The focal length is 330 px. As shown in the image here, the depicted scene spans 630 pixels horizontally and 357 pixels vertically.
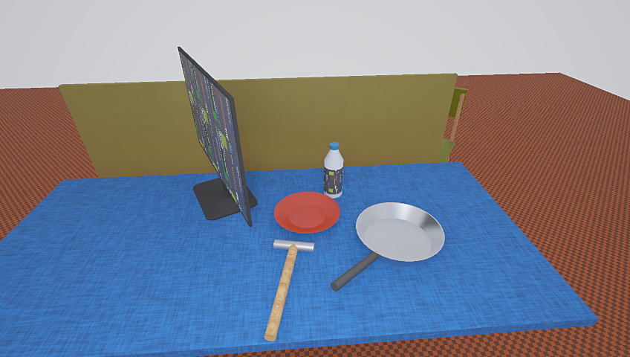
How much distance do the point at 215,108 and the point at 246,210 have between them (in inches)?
10.55

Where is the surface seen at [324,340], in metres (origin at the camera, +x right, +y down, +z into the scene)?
(0.020, 0.342, 0.694)

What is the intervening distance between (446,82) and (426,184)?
0.462m

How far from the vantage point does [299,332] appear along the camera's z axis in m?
0.704

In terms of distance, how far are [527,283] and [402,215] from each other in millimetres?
356

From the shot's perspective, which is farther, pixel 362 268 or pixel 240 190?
pixel 240 190

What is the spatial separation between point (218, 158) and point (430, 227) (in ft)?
2.170

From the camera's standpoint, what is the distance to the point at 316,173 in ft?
4.052

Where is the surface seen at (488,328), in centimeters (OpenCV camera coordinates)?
(37.9, 32.7, 71.7)

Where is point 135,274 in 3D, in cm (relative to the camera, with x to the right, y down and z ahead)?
(-45.9, 24.6, 83.9)

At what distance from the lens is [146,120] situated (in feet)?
4.335

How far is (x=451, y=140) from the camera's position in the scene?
7.960 feet

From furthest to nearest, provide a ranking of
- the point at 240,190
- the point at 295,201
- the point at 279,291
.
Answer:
1. the point at 295,201
2. the point at 240,190
3. the point at 279,291

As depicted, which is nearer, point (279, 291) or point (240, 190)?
point (279, 291)

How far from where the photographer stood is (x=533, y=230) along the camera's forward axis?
229.0 cm

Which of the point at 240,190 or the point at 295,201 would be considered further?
the point at 295,201

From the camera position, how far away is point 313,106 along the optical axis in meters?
1.343

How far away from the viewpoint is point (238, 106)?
132.0 cm

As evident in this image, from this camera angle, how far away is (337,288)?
71.9 centimetres

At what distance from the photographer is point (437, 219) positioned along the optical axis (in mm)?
1010

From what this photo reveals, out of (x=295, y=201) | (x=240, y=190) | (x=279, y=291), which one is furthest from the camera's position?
(x=295, y=201)

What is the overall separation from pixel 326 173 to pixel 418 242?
0.350 metres

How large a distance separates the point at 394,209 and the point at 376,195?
0.118 meters
